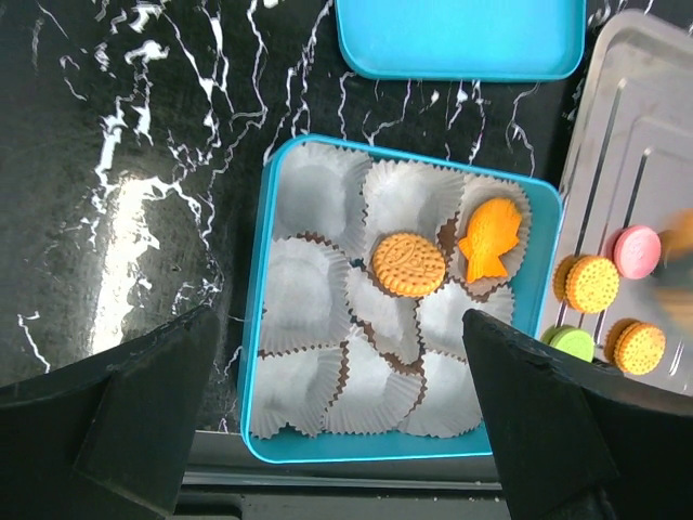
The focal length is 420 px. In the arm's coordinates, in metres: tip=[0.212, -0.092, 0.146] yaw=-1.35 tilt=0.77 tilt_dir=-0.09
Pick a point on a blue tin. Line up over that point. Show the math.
Blue tin: pixel (547, 271)
Going straight down, the gripper lands at: (288, 268)
Gap right in the image ≈ 0.163 m
Gap up in the image ≈ -0.002 m
Image right, in the arm's axes = (cos(yaw), sin(yaw)) = (cos(-1.35), sin(-1.35)) = (0.219, -0.976)
Image up, in the arm's axes = (-sin(yaw), cos(yaw)) = (0.976, 0.219)
Move = gap right × image right + gap up × image up = 0.163 × (0.219, -0.976) + (-0.002) × (0.976, 0.219) = (0.034, -0.160) m
Target = tip + move = (0.212, -0.092) + (0.034, -0.160) = (0.246, -0.252) m
Distance to move = √(0.034² + (-0.160)²) = 0.164 m
Lined up to begin with (within 0.02 m)? 0.164 ≥ 0.02, so no
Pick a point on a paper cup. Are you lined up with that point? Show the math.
Paper cup: pixel (309, 298)
Going straight down, the gripper lands at: (288, 268)
Gap right in the image ≈ 0.012 m
Gap up in the image ≈ -0.019 m
Image right, in the arm's axes = (cos(yaw), sin(yaw)) = (cos(-1.35), sin(-1.35)) = (0.219, -0.976)
Image up, in the arm's axes = (-sin(yaw), cos(yaw)) = (0.976, 0.219)
Move = gap right × image right + gap up × image up = 0.012 × (0.219, -0.976) + (-0.019) × (0.976, 0.219) = (-0.016, -0.016) m
Target = tip + move = (0.212, -0.092) + (-0.016, -0.016) = (0.196, -0.108) m
Distance to move = √((-0.016)² + (-0.016)²) = 0.023 m
Lined up (within 0.02 m)? 0.023 ≥ 0.02, so no
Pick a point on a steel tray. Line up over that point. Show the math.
Steel tray: pixel (639, 130)
Going straight down, the gripper lands at: (288, 268)
Gap right in the image ≈ 0.292 m
Gap up in the image ≈ 0.104 m
Image right, in the arm's axes = (cos(yaw), sin(yaw)) = (cos(-1.35), sin(-1.35)) = (0.219, -0.976)
Image up, in the arm's axes = (-sin(yaw), cos(yaw)) = (0.976, 0.219)
Move = gap right × image right + gap up × image up = 0.292 × (0.219, -0.976) + 0.104 × (0.976, 0.219) = (0.165, -0.262) m
Target = tip + move = (0.212, -0.092) + (0.165, -0.262) = (0.377, -0.354) m
Distance to move = √(0.165² + (-0.262)²) = 0.310 m
Lined up to begin with (within 0.02 m)? 0.310 ≥ 0.02, so no
